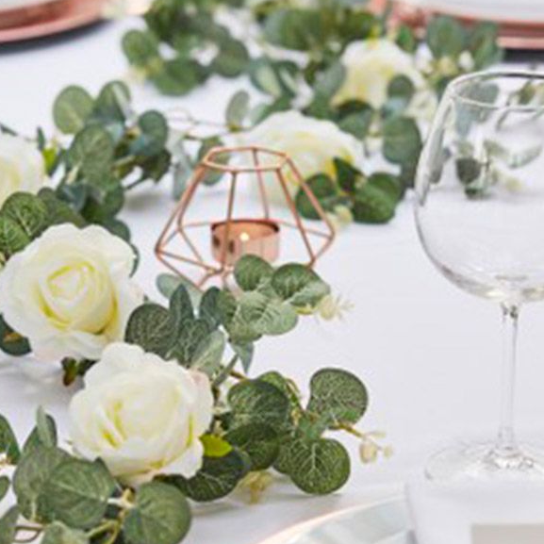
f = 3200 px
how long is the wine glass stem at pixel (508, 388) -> I'd say 0.08 m.
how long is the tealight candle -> I'd say 0.04 m.
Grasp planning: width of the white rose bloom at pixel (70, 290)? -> That'd be about 0.08 m.
